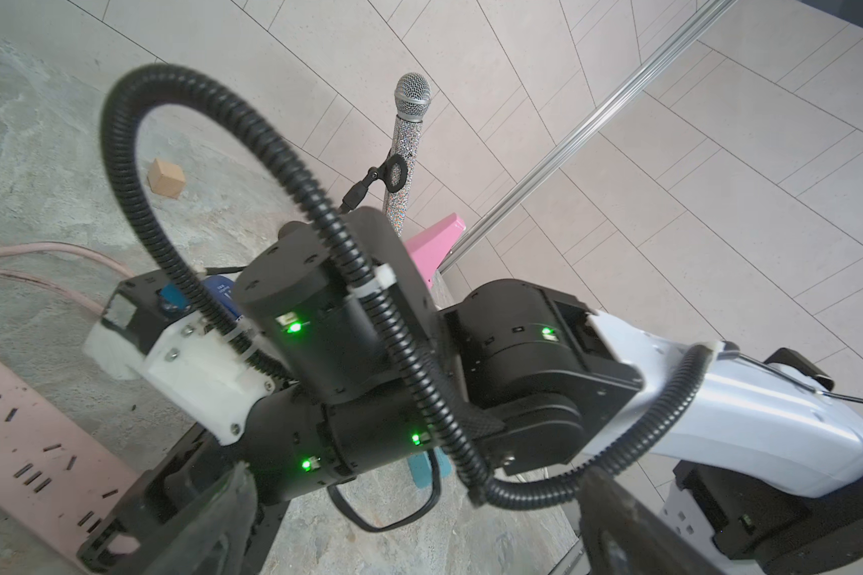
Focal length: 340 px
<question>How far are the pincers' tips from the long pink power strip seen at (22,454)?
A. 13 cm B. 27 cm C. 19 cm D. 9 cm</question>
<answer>B</answer>
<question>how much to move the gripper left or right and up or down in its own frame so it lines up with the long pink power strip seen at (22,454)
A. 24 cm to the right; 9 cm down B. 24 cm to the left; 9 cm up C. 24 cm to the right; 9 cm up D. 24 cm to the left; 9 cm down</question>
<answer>D</answer>
